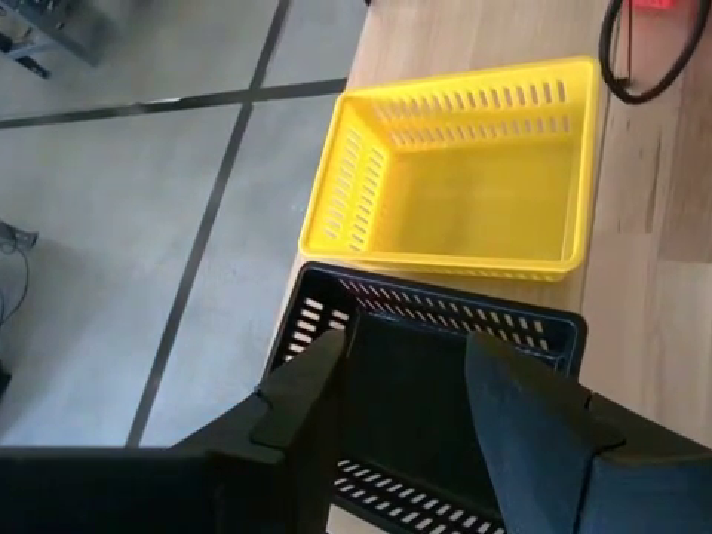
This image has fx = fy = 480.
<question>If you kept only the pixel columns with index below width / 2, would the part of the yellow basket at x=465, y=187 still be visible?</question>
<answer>no</answer>
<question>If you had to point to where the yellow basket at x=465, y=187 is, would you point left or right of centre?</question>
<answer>right</answer>
